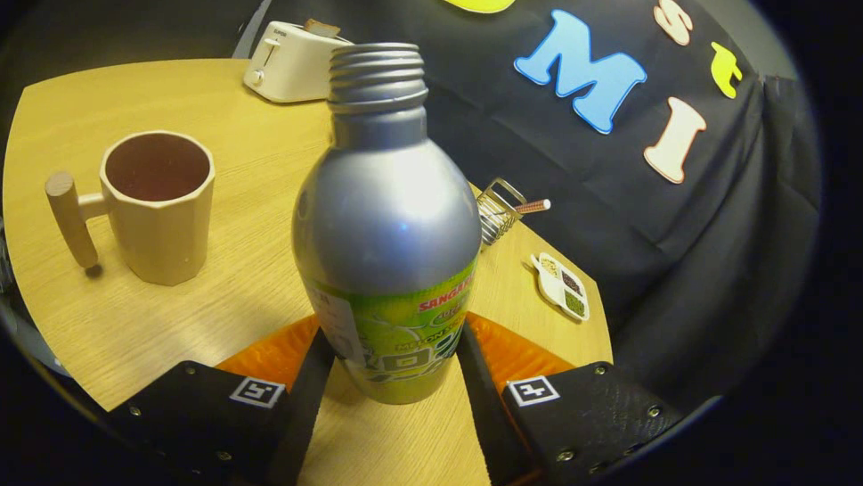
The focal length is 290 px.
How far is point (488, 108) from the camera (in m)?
0.699
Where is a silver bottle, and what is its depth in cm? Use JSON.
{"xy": [385, 224], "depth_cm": 7.3}
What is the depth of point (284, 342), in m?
0.106
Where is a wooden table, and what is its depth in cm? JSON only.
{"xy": [240, 288], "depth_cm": 21.3}
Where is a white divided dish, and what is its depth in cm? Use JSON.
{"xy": [560, 286], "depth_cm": 42.8}
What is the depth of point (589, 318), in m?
0.415
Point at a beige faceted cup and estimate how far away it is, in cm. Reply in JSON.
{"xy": [160, 211], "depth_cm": 12.8}
